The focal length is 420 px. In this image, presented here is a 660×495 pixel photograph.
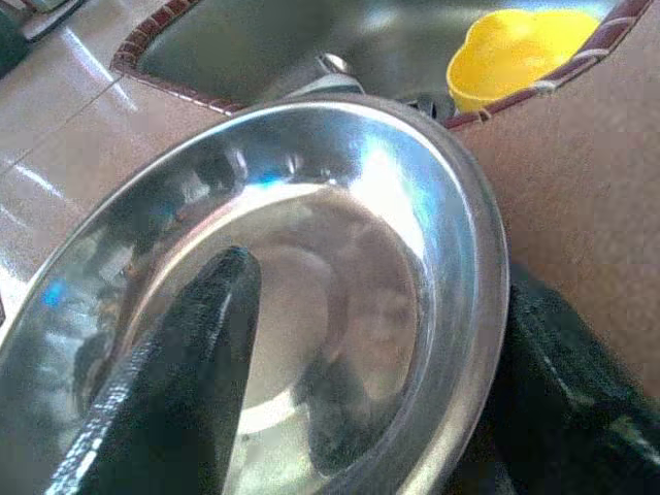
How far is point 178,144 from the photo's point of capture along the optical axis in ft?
0.526

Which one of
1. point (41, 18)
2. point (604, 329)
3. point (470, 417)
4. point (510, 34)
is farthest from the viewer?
point (41, 18)

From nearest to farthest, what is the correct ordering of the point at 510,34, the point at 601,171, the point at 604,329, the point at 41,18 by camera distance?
the point at 604,329 < the point at 601,171 < the point at 510,34 < the point at 41,18

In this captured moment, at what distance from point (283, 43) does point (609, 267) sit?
1.541 feet

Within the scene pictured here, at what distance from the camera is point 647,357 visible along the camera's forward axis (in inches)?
3.07

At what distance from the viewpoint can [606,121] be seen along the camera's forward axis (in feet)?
0.391

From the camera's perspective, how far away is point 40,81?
0.417 m

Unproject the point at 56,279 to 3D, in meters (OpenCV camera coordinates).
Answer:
(-0.101, 0.014, 0.153)

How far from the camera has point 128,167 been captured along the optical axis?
0.743 feet

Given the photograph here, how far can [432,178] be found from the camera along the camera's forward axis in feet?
0.358

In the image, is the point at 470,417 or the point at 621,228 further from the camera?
the point at 621,228

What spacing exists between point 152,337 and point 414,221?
0.079 m

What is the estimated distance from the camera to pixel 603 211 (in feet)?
0.339

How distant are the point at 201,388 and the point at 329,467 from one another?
5.3 cm

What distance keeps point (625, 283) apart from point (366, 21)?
49.7 centimetres

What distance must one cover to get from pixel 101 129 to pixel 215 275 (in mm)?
248

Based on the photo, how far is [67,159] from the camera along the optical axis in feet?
0.884

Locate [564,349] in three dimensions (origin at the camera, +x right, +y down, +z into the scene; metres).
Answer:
(0.037, 0.017, 0.065)

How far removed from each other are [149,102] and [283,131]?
16.6cm

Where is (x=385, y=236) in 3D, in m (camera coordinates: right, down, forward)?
(0.018, -0.002, 0.130)

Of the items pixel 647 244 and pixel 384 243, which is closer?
pixel 647 244

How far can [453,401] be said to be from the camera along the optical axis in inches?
2.48

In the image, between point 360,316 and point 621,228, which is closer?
point 621,228
